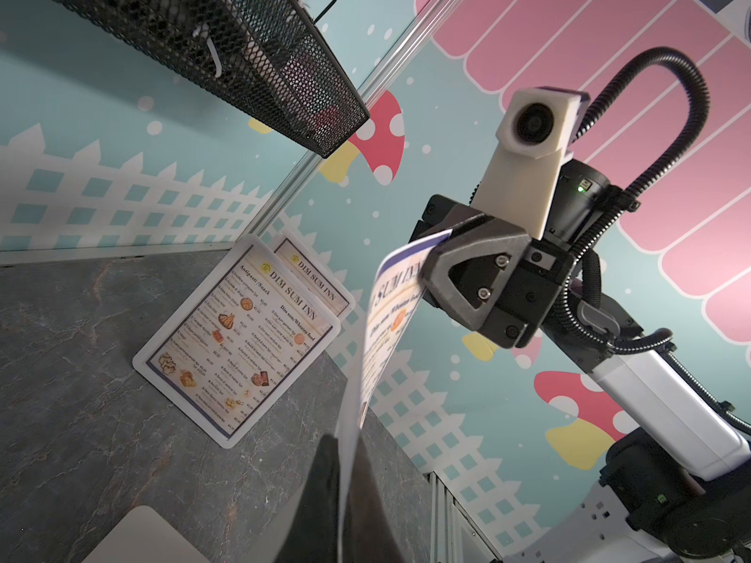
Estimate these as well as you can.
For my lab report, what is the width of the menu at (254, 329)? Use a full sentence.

Measured across, the menu at (254, 329) comes to 21.8cm.

